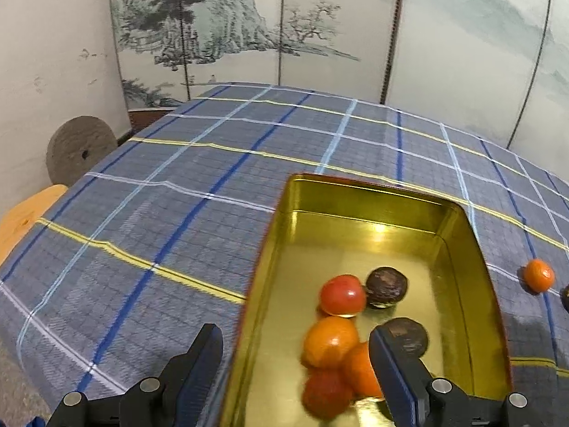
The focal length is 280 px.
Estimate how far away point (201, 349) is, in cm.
9.1
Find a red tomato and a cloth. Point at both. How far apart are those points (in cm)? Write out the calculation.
Red tomato: pixel (342, 297), depth: about 19.5 cm
Cloth: pixel (146, 252), depth: about 24.7 cm
Offset across the image: about 18.0 cm
Depth offset = 24.7 - 19.5 = 5.2 cm
Total distance = sqrt(offset across the image^2 + depth offset^2) = sqrt(18.0^2 + 5.2^2) = 18.7 cm
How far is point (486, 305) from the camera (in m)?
0.178
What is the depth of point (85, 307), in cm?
20.0
